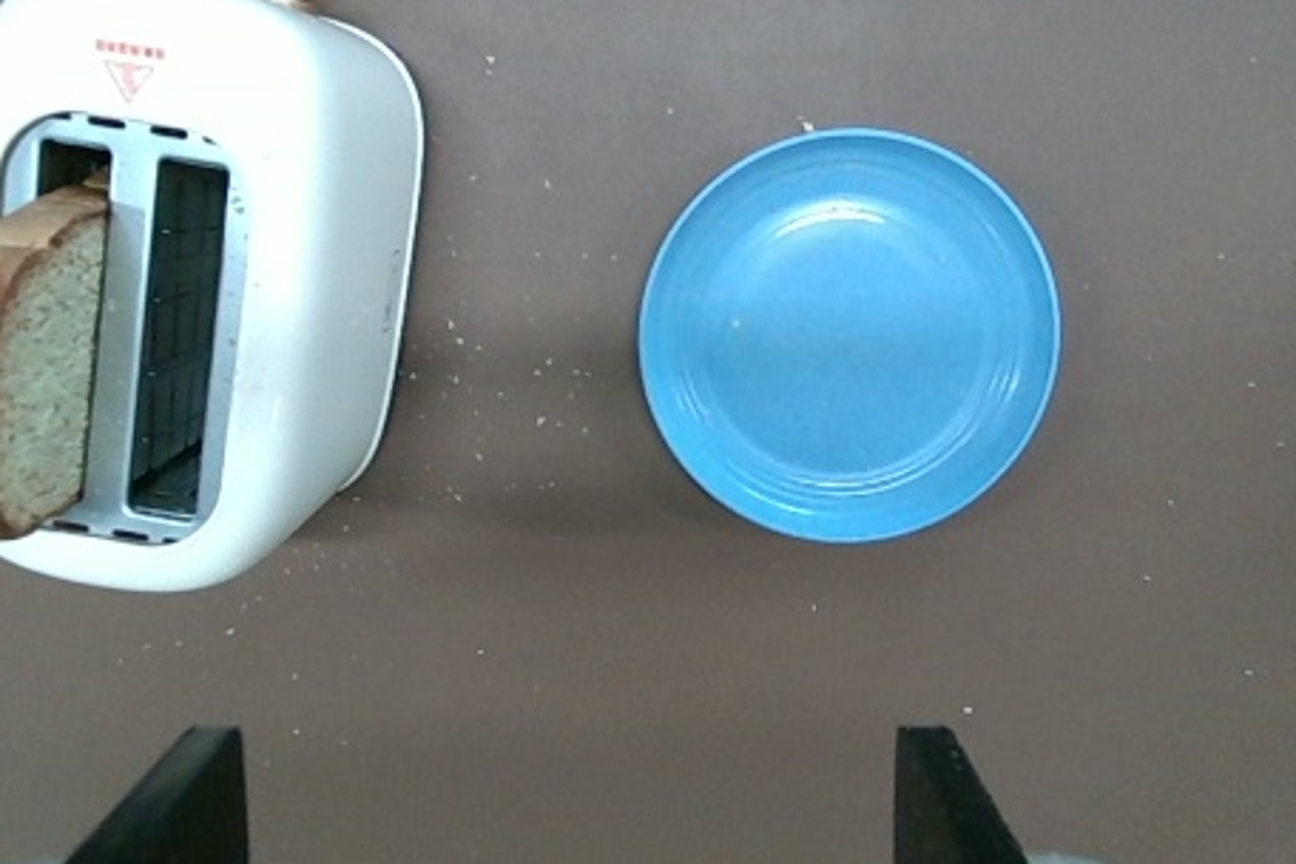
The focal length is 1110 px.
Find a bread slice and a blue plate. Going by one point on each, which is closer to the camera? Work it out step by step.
Bread slice: pixel (18, 299), depth ≈ 32.6 cm
Blue plate: pixel (851, 328), depth ≈ 53.7 cm
Depths: 32.6 < 53.7
Closer to the camera: bread slice
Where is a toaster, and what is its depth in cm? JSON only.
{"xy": [251, 129], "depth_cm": 37.2}
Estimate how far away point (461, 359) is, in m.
0.548
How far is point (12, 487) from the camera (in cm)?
34.1
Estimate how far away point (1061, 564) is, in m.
0.562
